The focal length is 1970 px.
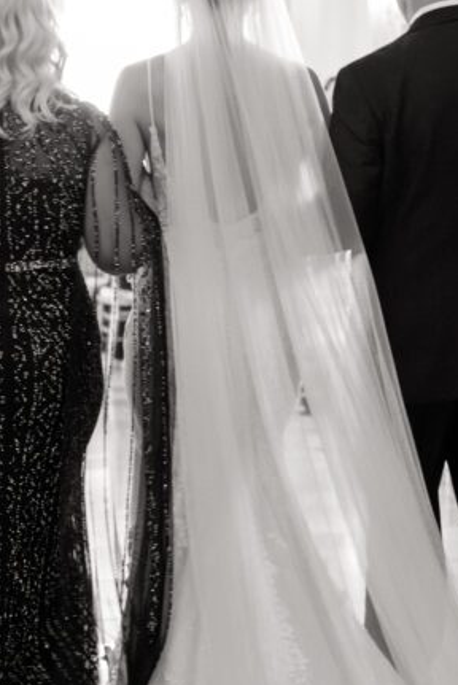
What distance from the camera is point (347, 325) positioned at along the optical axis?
3.48 metres

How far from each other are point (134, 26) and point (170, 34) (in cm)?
1096

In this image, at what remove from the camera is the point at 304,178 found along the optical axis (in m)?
3.50

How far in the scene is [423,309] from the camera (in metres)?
3.79

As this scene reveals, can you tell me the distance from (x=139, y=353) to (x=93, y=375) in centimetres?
21

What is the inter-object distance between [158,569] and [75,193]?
720 millimetres

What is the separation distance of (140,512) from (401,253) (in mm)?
715

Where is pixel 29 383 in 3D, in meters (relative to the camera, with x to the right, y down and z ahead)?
(-0.38, 0.08, 3.76)

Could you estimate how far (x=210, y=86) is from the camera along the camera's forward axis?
3.49 m

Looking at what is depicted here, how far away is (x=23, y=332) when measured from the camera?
147 inches

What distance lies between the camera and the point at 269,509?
3415mm

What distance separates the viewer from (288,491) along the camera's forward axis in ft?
11.2

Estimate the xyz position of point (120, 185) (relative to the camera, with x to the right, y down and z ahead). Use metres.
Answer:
(-0.20, -0.29, 3.69)

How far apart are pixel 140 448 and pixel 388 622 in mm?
607

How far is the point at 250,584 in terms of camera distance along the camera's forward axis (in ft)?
11.1

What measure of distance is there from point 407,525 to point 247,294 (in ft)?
1.62

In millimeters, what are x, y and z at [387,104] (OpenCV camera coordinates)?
(300, -453, 3746)

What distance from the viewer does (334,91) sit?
3857mm
